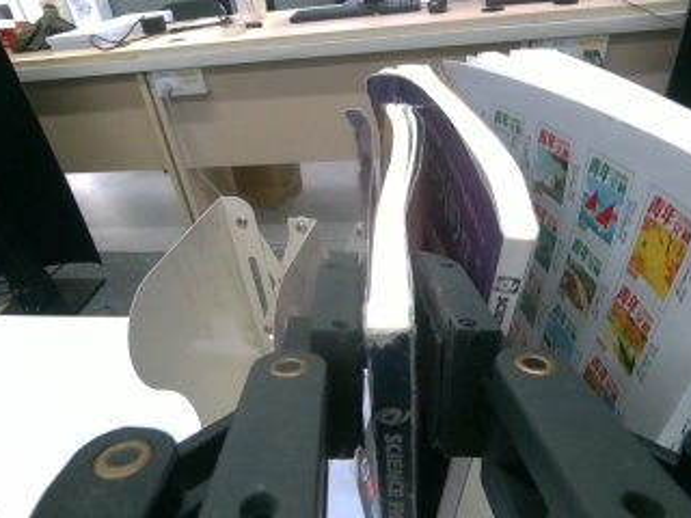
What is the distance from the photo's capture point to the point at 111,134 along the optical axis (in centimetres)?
162.2

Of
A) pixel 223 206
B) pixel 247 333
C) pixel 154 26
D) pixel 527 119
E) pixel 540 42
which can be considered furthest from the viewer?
pixel 154 26

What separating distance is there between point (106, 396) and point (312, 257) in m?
0.249

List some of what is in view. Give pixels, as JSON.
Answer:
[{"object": "thin upright magazine", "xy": [389, 260]}]

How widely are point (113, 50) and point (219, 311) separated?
1.473m

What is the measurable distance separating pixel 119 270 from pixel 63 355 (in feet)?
4.646

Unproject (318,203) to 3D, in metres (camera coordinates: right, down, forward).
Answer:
(-0.118, -0.239, 2.049)

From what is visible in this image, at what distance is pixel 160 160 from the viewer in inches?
65.69

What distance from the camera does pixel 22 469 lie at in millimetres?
371

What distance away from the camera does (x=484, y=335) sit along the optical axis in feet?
0.240

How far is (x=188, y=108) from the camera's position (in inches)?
60.61

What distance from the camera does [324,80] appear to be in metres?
1.434

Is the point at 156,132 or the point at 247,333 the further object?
the point at 156,132

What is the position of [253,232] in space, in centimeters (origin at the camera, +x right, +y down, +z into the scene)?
(-7.1, -2.1, 36.2)

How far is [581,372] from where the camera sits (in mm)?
201

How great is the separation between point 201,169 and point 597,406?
1.803 meters

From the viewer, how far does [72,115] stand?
5.215 ft

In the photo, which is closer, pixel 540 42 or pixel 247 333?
pixel 247 333
